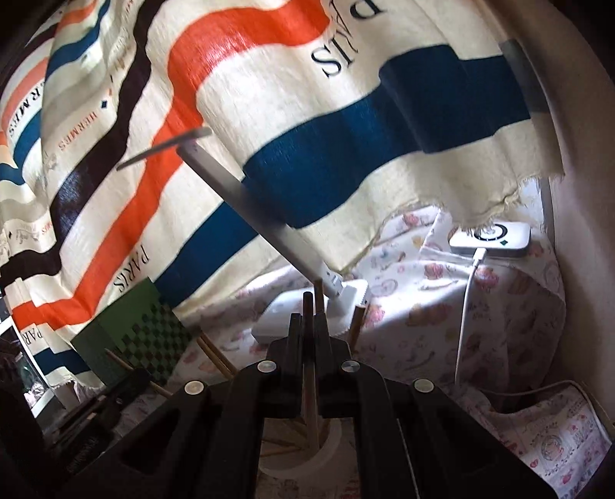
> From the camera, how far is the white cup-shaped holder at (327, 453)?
15.1 centimeters
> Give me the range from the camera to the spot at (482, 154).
10.0 centimeters
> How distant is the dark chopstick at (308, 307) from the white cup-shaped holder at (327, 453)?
13.9 centimeters
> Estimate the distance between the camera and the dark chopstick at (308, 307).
13.9 centimeters
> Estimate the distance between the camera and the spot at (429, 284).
21.7 centimeters
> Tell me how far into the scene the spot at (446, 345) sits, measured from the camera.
20.9 centimeters
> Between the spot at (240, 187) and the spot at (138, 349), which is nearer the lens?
the spot at (240, 187)
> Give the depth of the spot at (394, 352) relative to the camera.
21.3 centimeters
